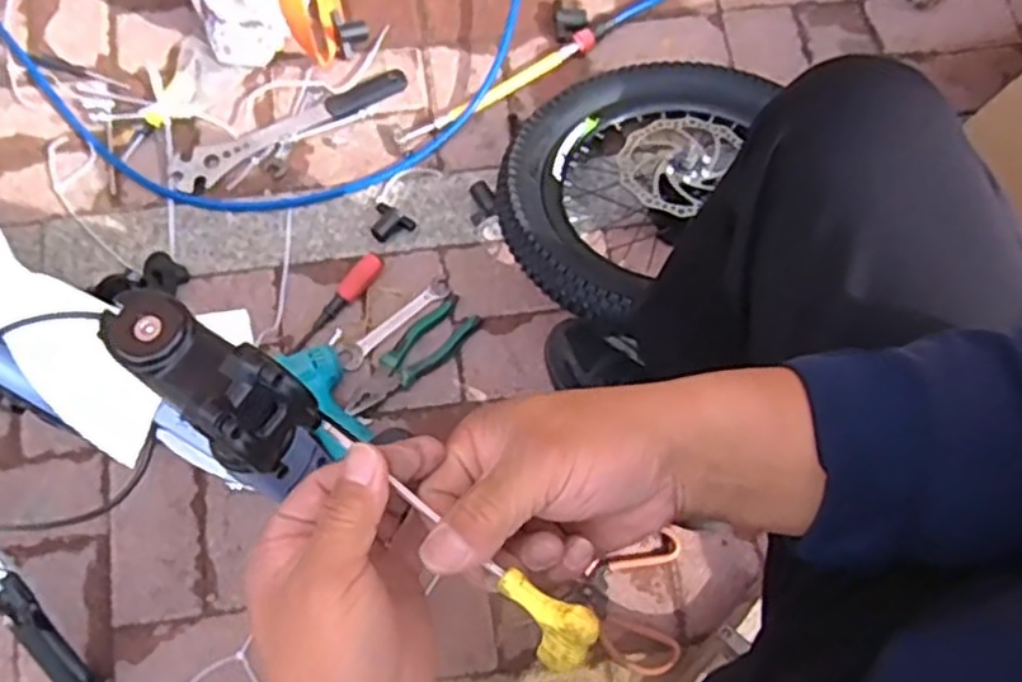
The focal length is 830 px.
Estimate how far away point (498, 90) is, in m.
1.032
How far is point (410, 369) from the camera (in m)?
0.927
